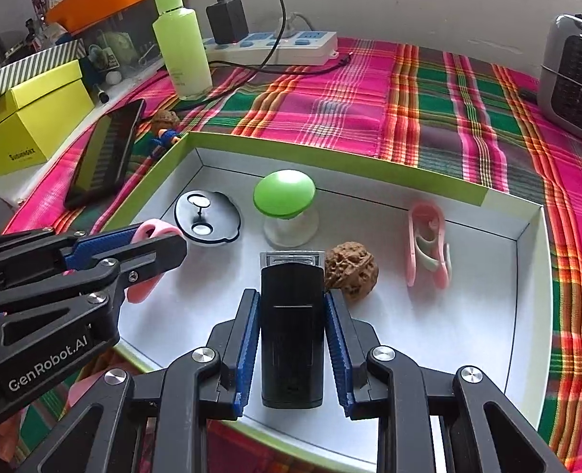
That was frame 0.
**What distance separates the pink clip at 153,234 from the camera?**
Close to 14.1 cm.

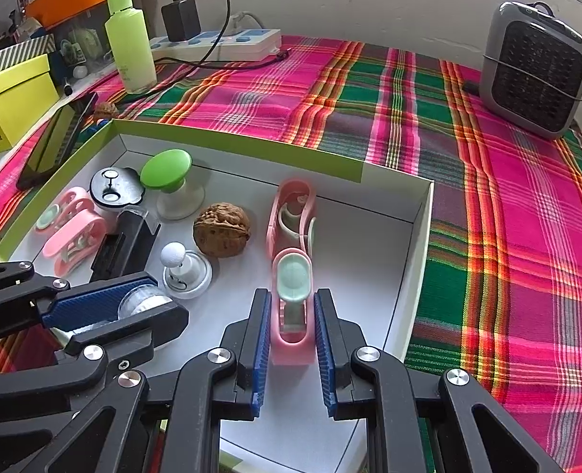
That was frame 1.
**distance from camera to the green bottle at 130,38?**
That's 24.7 cm.

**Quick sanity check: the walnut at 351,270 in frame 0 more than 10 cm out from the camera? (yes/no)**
Yes.

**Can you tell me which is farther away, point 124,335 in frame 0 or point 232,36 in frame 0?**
Looks like point 232,36 in frame 0.

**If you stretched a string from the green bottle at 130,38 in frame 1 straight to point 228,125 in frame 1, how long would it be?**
19.1 cm

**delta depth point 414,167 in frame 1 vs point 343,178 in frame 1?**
3.6 cm more distance.

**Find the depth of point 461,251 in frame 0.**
It's roughly 15.1 cm from the lens.

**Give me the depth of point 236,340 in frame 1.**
9.1 cm, roughly.

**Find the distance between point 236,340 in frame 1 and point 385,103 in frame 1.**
I'd say 24.8 cm.

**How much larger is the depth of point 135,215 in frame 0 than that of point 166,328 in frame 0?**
My estimate is 2.4 cm.

